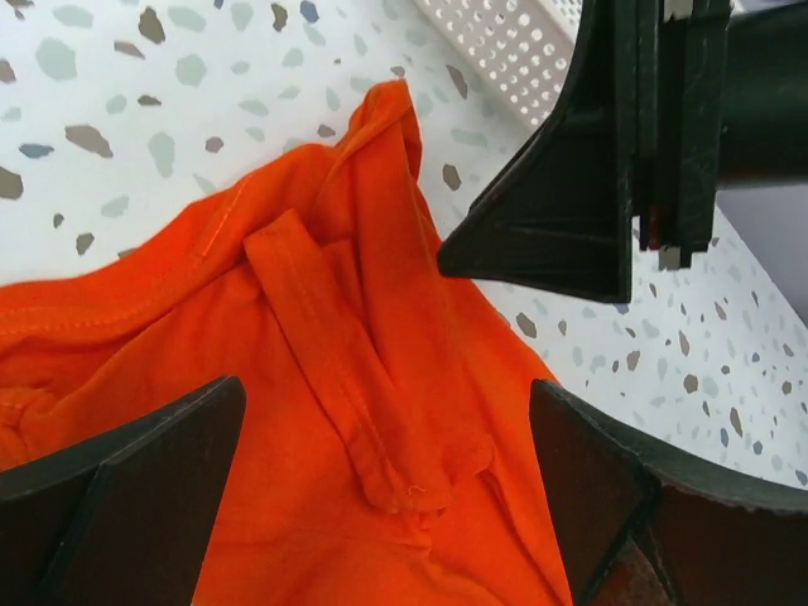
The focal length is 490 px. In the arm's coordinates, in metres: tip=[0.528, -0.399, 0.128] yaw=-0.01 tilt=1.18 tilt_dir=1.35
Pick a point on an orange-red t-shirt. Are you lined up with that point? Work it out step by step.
Orange-red t-shirt: at (385, 480)
Spot straight below the gripper: (295, 411)
Error right in the picture ~ 0.044 m
Error up in the picture ~ -0.033 m
Picture right, in the arm's axes = (cos(yaw), sin(yaw)) = (cos(-0.01), sin(-0.01)) = (1.000, -0.010)
Picture up, in the arm's axes = (-sin(yaw), cos(yaw)) = (0.010, 1.000)
Move = error right * picture right + error up * picture up = 0.044 * (1.000, -0.010) + (-0.033) * (0.010, 1.000) = (0.044, -0.033) m
Target = tip + move = (0.528, -0.399) + (0.044, -0.033) = (0.572, -0.432) m
Distance to move = sqrt(0.044**2 + (-0.033)**2) = 0.055 m
Lined up (within 0.02 m)? 0.055 >= 0.02, so no
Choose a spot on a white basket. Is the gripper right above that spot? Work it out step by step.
White basket: at (518, 43)
Spot straight below the gripper: (295, 411)
Error right in the picture ~ 0.117 m
Error up in the picture ~ 0.232 m
Picture right, in the arm's axes = (cos(yaw), sin(yaw)) = (cos(-0.01), sin(-0.01)) = (1.000, -0.010)
Picture up, in the arm's axes = (-sin(yaw), cos(yaw)) = (0.010, 1.000)
Move = error right * picture right + error up * picture up = 0.117 * (1.000, -0.010) + 0.232 * (0.010, 1.000) = (0.119, 0.231) m
Target = tip + move = (0.528, -0.399) + (0.119, 0.231) = (0.647, -0.168) m
Distance to move = sqrt(0.119**2 + 0.231**2) = 0.260 m
Lined up (within 0.02 m)? 0.260 >= 0.02, so no
